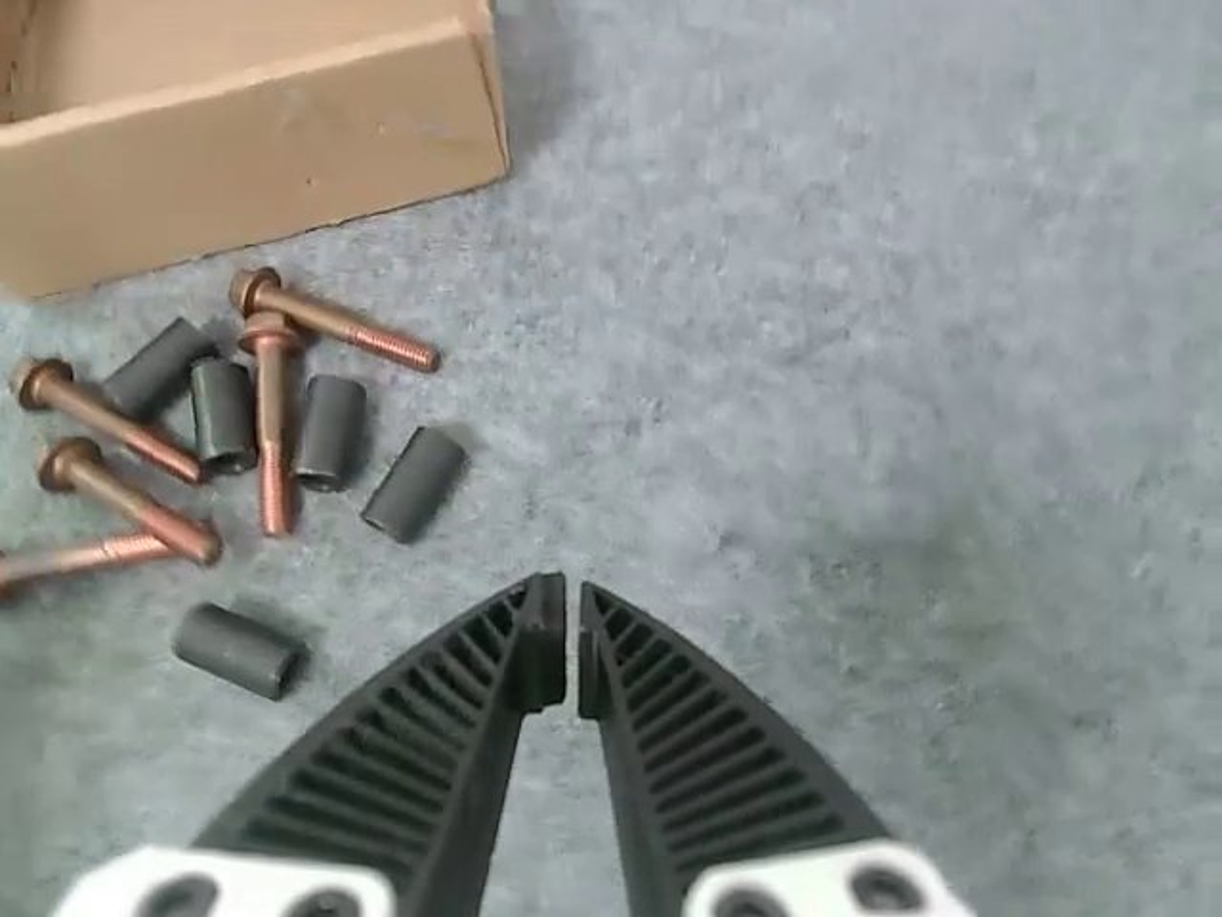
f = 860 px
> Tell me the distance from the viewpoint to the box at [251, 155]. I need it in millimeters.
approximately 279mm
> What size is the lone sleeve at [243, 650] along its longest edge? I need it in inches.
approximately 1.4in
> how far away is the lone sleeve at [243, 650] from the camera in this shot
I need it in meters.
approximately 0.244m
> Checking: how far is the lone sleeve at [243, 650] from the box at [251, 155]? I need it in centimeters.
approximately 15.6cm
